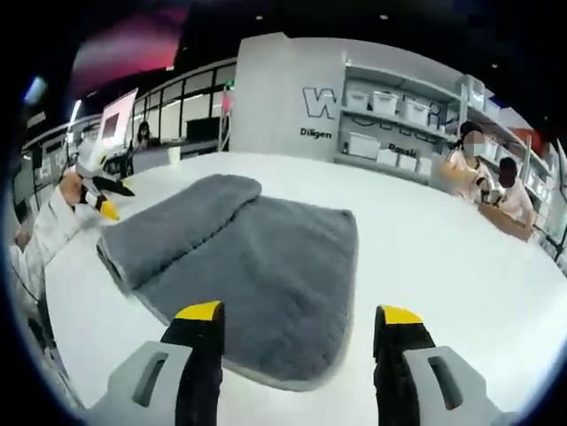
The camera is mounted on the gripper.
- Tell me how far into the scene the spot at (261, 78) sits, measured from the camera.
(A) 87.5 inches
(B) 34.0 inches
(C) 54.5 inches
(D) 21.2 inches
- A
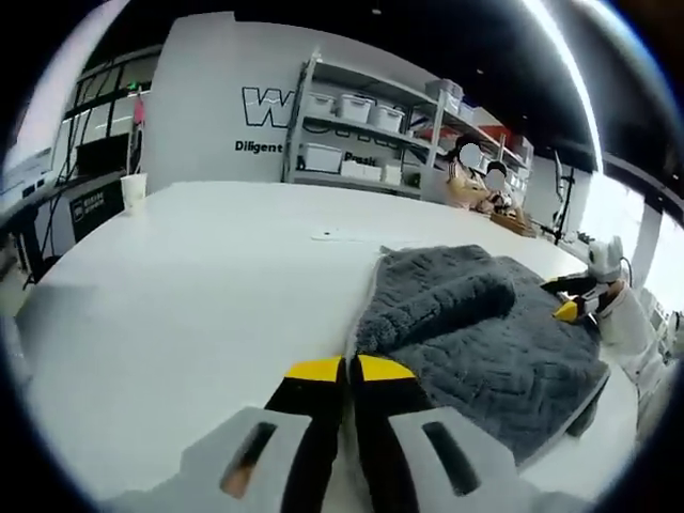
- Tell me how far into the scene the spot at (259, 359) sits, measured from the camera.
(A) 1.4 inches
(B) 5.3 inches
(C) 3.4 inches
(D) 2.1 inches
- B
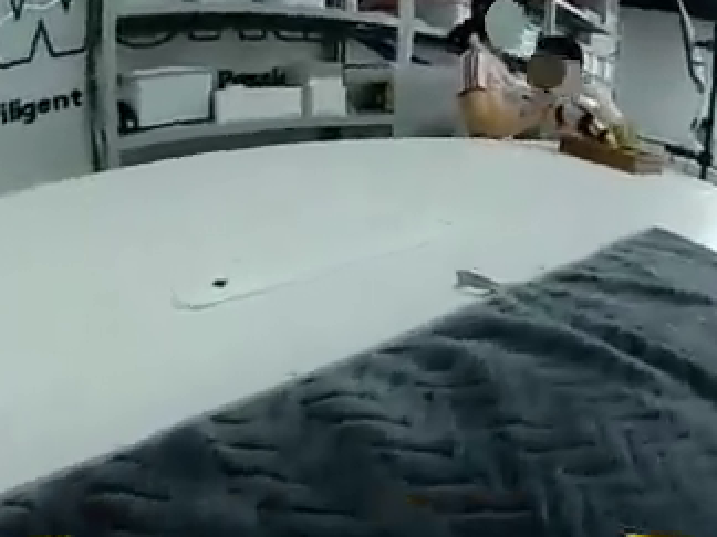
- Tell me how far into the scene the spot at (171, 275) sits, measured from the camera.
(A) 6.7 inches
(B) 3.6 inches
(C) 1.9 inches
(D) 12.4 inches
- D
